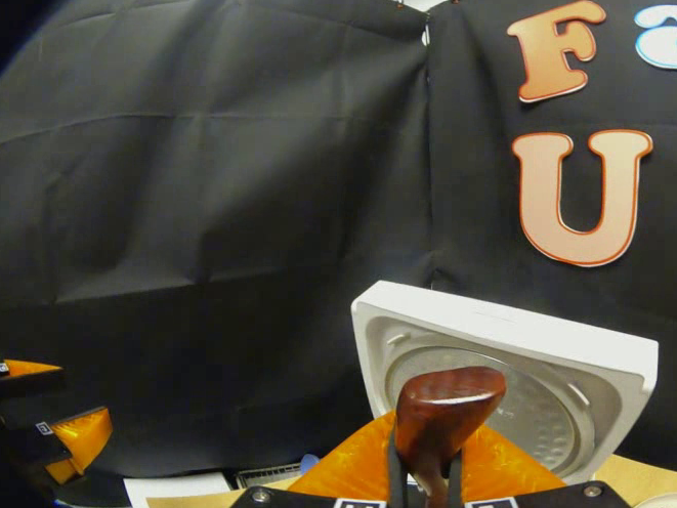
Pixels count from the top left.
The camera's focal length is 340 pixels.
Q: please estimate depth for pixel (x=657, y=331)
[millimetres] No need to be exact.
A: About 366 mm
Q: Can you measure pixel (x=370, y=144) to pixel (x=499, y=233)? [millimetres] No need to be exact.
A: About 536 mm
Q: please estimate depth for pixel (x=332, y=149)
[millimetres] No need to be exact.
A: About 967 mm
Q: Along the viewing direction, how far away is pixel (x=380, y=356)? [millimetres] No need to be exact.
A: About 292 mm
